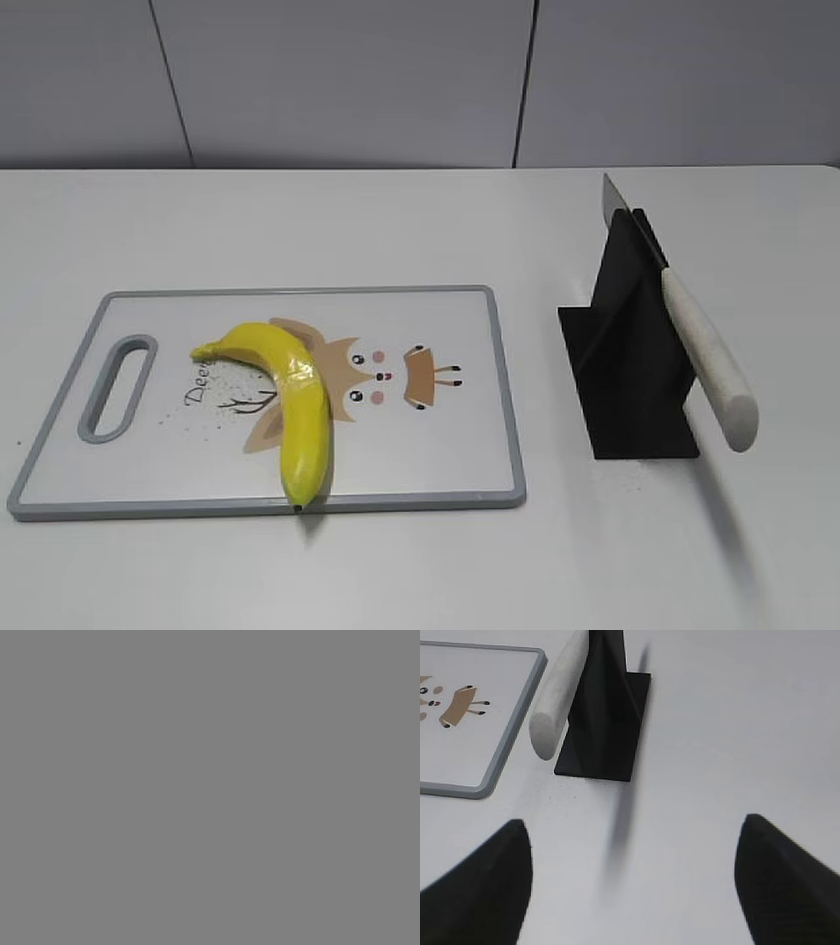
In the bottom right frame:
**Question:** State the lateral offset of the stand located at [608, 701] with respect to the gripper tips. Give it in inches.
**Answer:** Left: 0.8 inches

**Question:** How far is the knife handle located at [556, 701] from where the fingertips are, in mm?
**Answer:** 182 millimeters

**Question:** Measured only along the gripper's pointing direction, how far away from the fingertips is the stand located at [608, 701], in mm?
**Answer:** 305 millimeters

